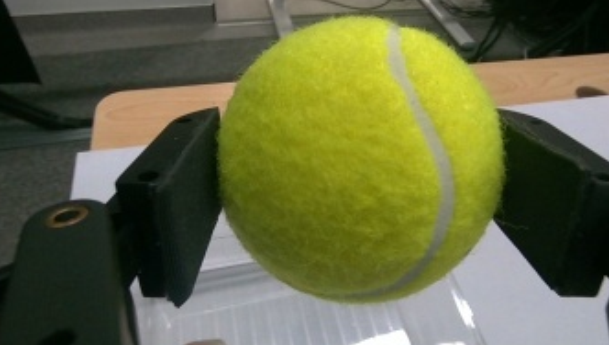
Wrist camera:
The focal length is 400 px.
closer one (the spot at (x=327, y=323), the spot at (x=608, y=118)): The spot at (x=327, y=323)
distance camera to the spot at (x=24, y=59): 109 centimeters
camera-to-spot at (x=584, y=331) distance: 25 centimeters
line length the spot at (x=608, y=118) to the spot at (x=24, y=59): 129 centimeters
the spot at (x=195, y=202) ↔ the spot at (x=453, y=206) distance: 6 centimeters
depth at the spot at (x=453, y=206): 8 centimeters
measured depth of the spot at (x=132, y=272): 8 centimeters
